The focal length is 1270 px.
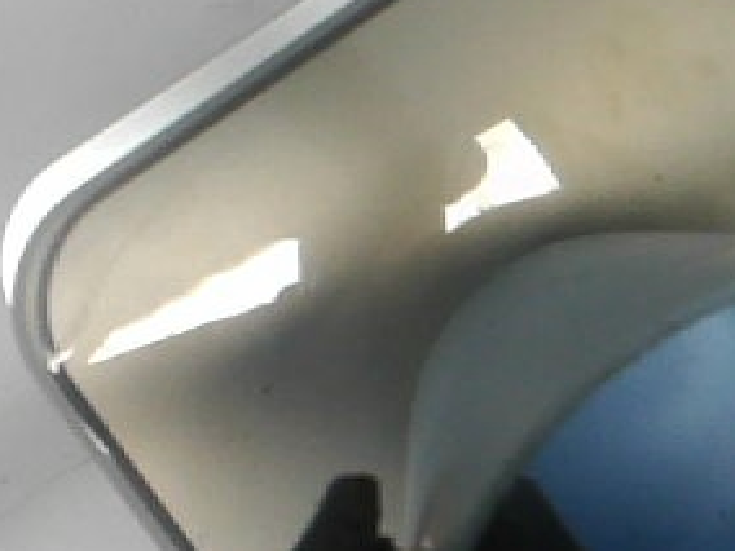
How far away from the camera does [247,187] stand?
0.599ft

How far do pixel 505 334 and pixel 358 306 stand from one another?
2.6cm

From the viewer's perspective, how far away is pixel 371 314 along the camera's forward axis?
184mm

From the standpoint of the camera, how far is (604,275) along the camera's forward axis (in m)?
0.167

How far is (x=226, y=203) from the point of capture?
0.183 m

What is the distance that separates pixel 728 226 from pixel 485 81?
0.041 m

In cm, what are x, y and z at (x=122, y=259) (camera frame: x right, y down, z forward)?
(-3.5, -0.2, 18.4)

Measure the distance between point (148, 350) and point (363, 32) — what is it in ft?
0.181

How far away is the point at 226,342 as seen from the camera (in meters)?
0.185

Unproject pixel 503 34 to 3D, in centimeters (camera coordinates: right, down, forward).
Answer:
(1.9, -3.4, 18.1)

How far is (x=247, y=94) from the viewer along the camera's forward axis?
0.181 meters

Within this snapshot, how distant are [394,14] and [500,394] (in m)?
0.060

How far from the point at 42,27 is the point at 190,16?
0.97 inches

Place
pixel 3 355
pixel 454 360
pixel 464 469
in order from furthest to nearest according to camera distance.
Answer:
1. pixel 3 355
2. pixel 454 360
3. pixel 464 469

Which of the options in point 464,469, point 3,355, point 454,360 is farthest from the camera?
point 3,355

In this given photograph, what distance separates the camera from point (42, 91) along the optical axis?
0.719ft

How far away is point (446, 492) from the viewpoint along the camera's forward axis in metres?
0.128

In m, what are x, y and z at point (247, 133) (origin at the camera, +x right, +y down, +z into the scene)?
(-0.017, -0.020, 0.182)

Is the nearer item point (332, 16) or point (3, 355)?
point (332, 16)

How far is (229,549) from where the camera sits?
0.616 ft

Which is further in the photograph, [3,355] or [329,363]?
[3,355]

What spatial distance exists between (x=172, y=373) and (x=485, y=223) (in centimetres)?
5.0
